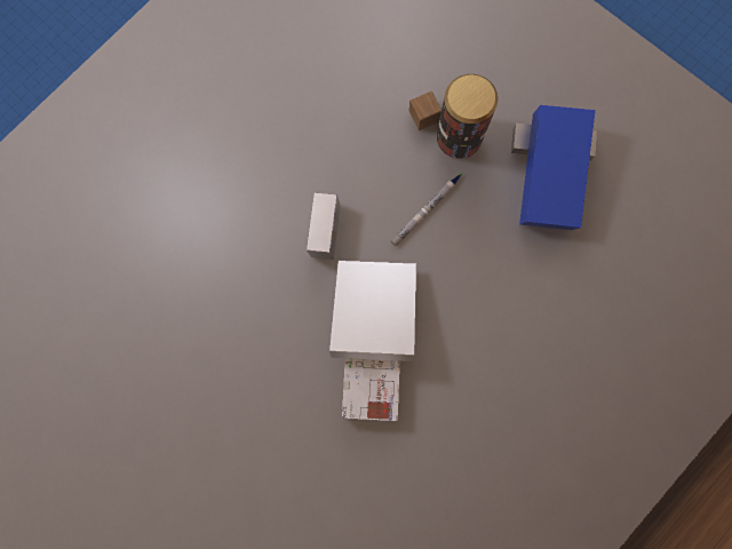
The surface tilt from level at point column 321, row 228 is 0°.
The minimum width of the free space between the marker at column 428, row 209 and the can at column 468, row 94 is 2 cm.
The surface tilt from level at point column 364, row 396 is 0°.
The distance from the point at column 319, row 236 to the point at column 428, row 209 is 16 cm.
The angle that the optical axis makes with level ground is 80°.
